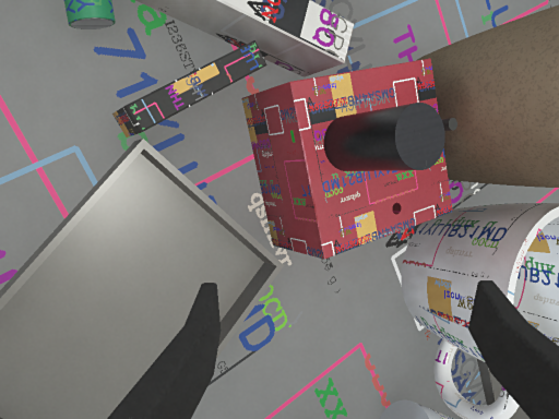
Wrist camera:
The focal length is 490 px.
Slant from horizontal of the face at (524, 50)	89 deg
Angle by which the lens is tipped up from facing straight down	29 deg
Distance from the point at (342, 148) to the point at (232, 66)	6 cm
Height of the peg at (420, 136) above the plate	4 cm
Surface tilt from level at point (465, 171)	86 deg
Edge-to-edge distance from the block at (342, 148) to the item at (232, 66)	1 cm
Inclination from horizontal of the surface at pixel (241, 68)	1 deg
